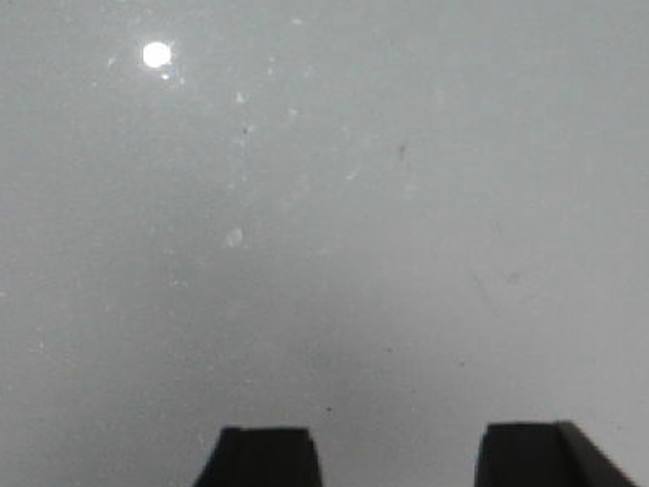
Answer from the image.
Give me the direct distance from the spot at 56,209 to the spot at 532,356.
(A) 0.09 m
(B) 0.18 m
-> (B)
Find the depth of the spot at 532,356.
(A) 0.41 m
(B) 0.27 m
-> (B)
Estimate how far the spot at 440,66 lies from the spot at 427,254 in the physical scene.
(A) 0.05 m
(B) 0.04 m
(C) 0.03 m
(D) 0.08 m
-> (D)
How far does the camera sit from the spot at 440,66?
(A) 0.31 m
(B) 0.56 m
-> (A)
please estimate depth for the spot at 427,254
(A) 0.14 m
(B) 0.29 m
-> (B)
